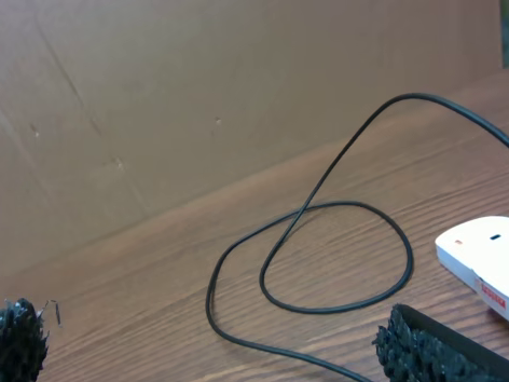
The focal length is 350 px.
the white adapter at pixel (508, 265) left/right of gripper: Right.
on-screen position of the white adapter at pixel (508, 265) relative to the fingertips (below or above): Above.
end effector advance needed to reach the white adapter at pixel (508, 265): 0.112 metres.
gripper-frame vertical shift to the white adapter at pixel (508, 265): Down 0.063 metres.
